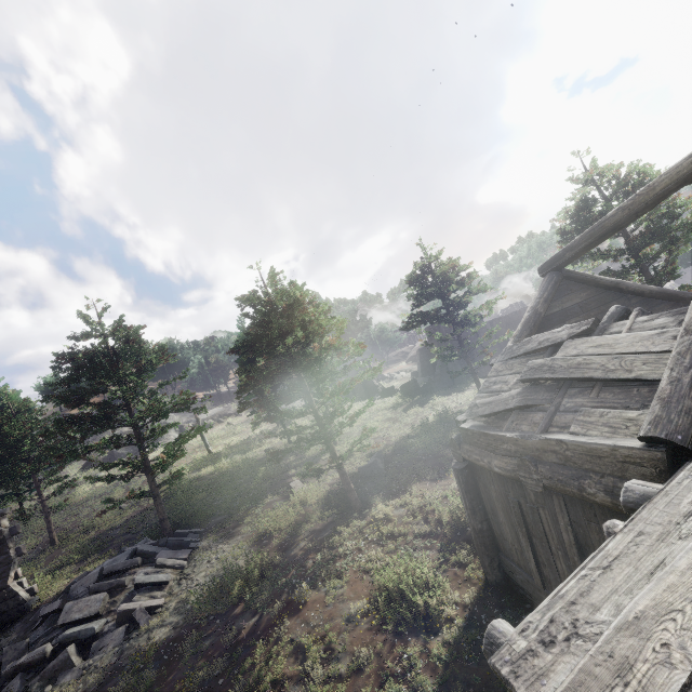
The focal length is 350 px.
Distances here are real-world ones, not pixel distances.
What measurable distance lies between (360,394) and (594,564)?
39.6 m

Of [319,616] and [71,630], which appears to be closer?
[319,616]

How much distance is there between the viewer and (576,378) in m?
5.30

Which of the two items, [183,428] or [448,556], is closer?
[448,556]

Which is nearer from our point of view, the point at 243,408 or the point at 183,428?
the point at 243,408

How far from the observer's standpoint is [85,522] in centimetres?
2108

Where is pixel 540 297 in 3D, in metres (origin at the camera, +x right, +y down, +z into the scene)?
(5.04, -1.25, 8.98)

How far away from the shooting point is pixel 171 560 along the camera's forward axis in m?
12.9

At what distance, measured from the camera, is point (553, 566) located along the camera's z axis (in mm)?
5730

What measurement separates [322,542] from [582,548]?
328 inches

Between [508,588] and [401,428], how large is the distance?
14.9m

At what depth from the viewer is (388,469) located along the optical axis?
16.2 m

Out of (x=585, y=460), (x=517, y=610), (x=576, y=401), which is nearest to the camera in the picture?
(x=585, y=460)

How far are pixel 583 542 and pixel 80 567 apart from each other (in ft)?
66.6

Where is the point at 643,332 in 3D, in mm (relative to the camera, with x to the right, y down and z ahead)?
(4224, -192, 4906)

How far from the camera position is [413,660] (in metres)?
6.34

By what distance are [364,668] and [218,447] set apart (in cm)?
2968

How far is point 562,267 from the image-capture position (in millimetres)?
9141

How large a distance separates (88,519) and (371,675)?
23802mm

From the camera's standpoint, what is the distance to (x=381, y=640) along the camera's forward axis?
7.00 metres

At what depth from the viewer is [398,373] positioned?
50.4 metres

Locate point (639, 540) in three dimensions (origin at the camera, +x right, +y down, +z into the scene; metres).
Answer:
(2.31, 1.53, 2.72)

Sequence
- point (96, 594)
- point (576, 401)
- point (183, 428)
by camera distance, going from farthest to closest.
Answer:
point (183, 428), point (96, 594), point (576, 401)
